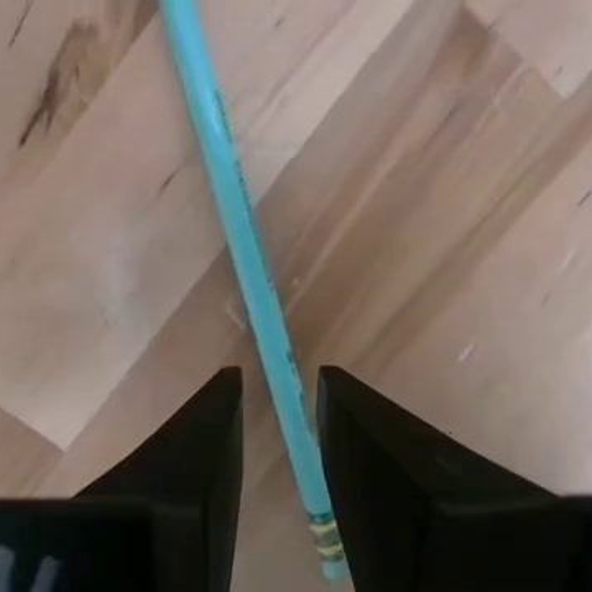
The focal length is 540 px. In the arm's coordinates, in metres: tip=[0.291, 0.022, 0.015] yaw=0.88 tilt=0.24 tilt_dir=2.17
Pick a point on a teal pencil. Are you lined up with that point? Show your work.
Teal pencil: pixel (242, 282)
Going straight down, the gripper lands at: (272, 362)
Error right in the image ≈ -0.007 m
Error up in the image ≈ 0.020 m
Image right, in the arm's axes = (cos(yaw), sin(yaw)) = (cos(0.88), sin(0.88)) = (0.637, 0.771)
Image up, in the arm's axes = (-sin(yaw), cos(yaw)) = (-0.771, 0.637)
Move = error right × image right + error up × image up = -0.007 × (0.637, 0.771) + 0.020 × (-0.771, 0.637) = (-0.020, 0.007) m
Target = tip + move = (0.291, 0.022) + (-0.020, 0.007) = (0.271, 0.029) m
Distance to move = √((-0.020)² + 0.007²) = 0.021 m
Lined up (within 0.02 m)? 0.021 ≥ 0.02, so no
